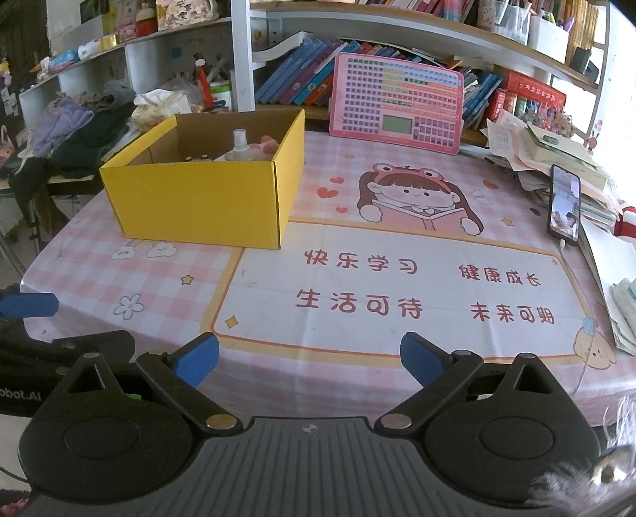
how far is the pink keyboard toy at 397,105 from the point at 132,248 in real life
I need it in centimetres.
61.8 centimetres
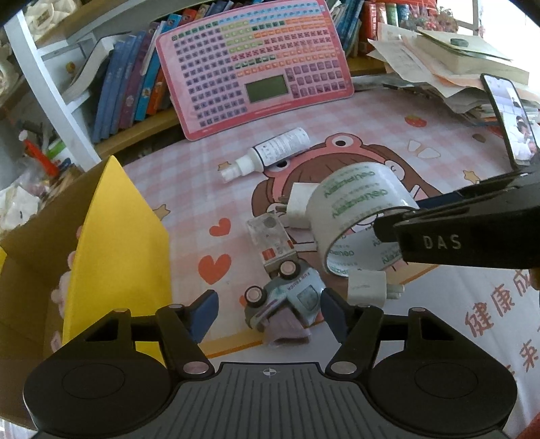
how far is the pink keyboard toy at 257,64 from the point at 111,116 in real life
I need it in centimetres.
32.3 centimetres
